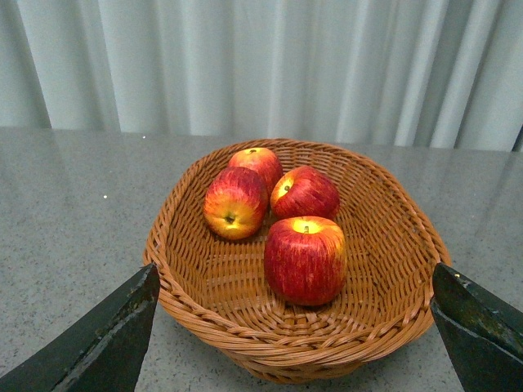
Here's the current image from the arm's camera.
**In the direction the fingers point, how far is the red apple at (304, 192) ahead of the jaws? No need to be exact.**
~20 cm

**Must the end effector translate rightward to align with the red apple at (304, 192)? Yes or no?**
Yes

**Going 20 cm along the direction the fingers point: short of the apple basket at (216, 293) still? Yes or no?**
No

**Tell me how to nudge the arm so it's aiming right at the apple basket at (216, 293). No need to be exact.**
Left by 5 cm, down by 14 cm

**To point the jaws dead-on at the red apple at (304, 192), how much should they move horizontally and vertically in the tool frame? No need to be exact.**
Right by 3 cm, down by 8 cm

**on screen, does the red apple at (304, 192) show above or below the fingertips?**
Above

